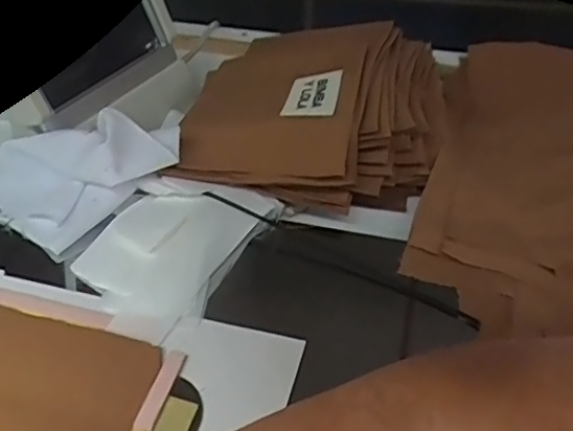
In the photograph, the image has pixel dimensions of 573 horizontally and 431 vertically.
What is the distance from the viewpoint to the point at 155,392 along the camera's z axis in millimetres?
322

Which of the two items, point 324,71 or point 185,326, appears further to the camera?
point 324,71

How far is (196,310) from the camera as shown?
36.4 cm

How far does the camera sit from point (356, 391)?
0.23m

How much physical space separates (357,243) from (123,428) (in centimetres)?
18.8

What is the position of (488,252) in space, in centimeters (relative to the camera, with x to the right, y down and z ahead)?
(13.1, 2.4, 39.1)

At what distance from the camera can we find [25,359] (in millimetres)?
329

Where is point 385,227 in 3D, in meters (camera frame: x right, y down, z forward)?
(0.071, 0.009, 0.437)

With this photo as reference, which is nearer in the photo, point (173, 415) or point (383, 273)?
point (173, 415)

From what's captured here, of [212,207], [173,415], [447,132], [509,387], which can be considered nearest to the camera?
[509,387]

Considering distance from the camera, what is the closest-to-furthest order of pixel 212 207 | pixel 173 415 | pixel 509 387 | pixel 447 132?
pixel 509 387 → pixel 173 415 → pixel 212 207 → pixel 447 132

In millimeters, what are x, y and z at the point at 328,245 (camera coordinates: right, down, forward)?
(28, 20, 405)

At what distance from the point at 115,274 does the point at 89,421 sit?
0.335 feet

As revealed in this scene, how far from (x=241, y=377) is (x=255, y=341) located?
24 millimetres

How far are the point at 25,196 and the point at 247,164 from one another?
15.9 cm

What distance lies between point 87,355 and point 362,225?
0.21 meters

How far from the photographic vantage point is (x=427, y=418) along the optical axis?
0.690 feet

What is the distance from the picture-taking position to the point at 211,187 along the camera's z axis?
423mm

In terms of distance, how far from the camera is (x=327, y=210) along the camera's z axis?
438 millimetres

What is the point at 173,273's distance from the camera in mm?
379

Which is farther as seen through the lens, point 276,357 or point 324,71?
point 324,71

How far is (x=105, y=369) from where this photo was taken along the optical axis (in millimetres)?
327

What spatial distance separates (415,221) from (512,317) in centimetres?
9.0
